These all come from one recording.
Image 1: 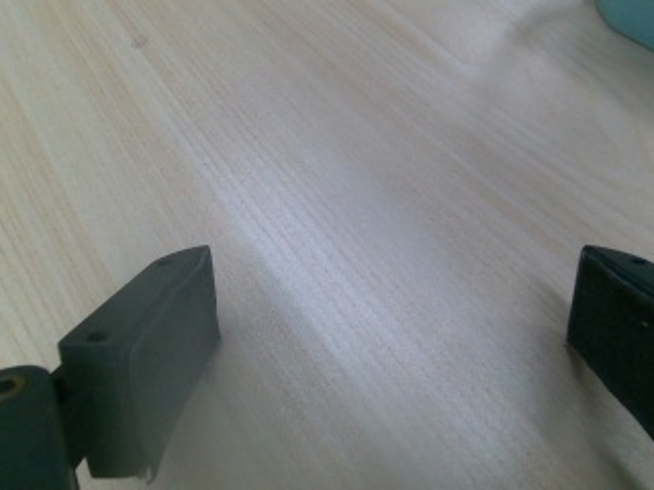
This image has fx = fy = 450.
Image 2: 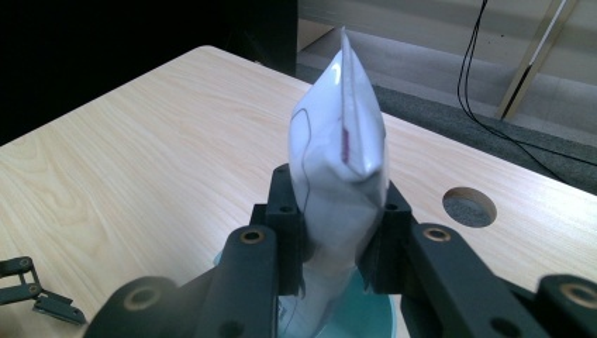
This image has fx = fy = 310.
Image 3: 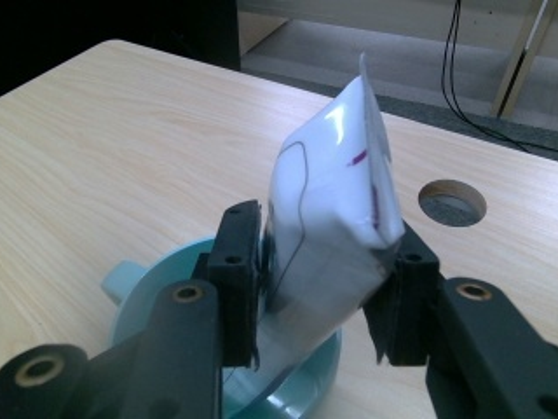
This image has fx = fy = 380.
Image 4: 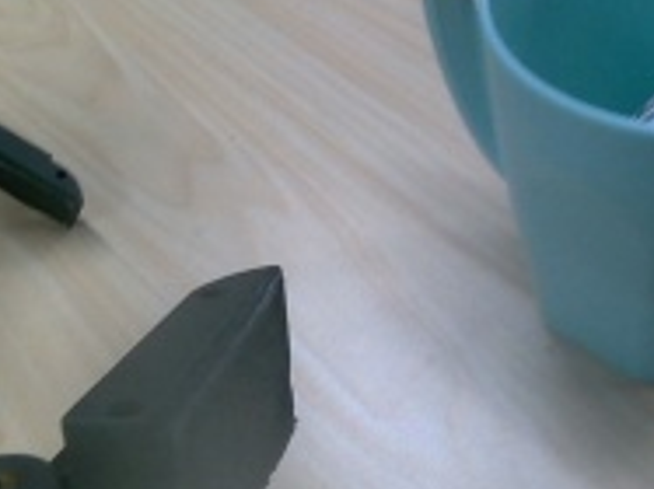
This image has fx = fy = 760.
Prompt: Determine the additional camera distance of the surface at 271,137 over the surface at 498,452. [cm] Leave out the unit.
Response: 10

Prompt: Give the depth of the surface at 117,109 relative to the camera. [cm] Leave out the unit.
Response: 33

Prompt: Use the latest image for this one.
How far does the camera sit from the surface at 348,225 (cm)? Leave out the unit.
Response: 26

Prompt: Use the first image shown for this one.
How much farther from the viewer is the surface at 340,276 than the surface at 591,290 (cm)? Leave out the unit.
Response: 3

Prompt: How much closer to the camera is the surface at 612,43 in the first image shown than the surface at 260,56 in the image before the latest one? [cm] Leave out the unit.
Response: 176

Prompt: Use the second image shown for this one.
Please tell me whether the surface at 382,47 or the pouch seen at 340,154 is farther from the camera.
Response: surface at 382,47

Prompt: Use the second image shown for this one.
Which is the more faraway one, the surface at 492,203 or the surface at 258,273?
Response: surface at 492,203

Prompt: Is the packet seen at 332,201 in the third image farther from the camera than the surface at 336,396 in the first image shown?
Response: no

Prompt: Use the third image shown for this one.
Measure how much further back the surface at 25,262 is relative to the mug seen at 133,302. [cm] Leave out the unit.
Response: 15

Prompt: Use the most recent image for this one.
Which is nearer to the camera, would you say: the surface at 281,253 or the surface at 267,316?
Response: surface at 267,316

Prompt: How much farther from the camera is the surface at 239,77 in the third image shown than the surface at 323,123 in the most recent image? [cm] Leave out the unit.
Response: 17

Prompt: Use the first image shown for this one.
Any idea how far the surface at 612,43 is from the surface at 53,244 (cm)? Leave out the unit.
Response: 18

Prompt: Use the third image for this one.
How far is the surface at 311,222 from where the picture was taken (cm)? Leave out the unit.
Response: 7

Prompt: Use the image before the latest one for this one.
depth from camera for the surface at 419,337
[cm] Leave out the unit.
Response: 8

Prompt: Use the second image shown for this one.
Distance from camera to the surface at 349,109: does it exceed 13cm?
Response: no

